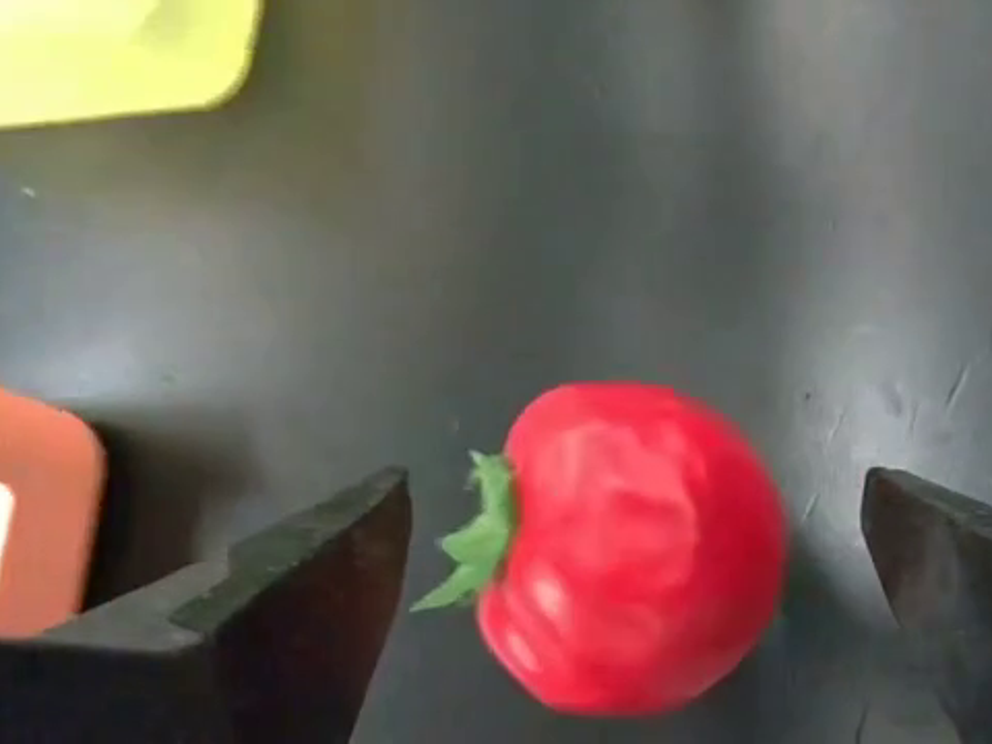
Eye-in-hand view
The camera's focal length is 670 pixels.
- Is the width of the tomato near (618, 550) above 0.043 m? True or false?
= True.
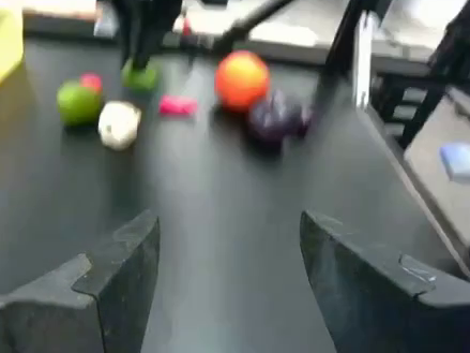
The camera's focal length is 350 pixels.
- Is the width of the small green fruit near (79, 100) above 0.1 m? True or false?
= False.
